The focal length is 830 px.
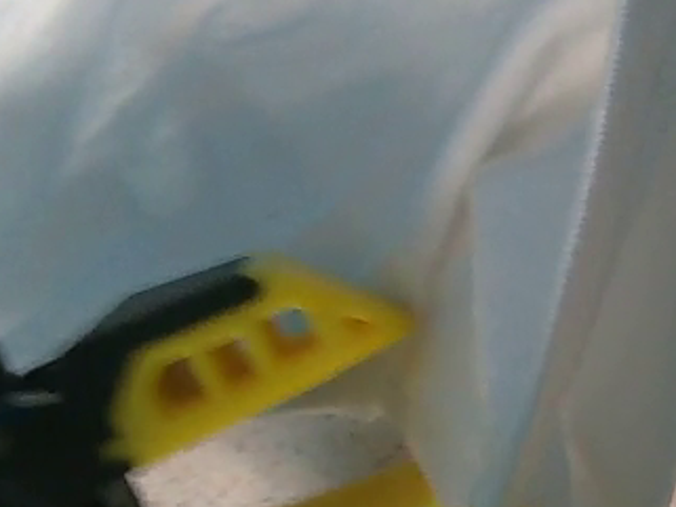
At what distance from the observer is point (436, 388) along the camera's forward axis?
19.9cm

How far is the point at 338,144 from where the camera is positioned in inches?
8.92

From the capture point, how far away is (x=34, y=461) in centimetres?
14.9

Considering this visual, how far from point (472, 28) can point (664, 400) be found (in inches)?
3.79

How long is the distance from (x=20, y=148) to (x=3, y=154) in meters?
0.017

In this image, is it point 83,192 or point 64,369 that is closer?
point 64,369

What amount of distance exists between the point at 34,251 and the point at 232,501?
151 mm

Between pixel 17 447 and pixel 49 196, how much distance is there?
0.220 metres

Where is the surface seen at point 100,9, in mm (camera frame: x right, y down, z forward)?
(-86, -90, 318)

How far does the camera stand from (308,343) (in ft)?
0.564

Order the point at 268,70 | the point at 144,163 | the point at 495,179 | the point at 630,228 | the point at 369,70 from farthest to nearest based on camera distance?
the point at 144,163
the point at 268,70
the point at 369,70
the point at 495,179
the point at 630,228

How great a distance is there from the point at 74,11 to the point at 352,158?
16.6cm

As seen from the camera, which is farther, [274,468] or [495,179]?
[274,468]

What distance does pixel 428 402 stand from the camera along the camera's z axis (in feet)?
0.661

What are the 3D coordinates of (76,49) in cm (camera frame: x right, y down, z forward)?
(-9.8, -7.8, 33.3)

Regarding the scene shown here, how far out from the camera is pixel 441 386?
19.7 centimetres

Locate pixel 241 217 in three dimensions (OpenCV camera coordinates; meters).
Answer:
(-0.028, -0.011, 0.256)

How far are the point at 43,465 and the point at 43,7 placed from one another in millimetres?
252

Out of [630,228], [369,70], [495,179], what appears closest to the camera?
[630,228]

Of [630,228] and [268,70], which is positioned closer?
[630,228]

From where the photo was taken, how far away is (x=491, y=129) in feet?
0.606

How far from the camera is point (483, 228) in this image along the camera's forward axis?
0.607 feet

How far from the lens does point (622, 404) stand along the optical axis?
149 millimetres
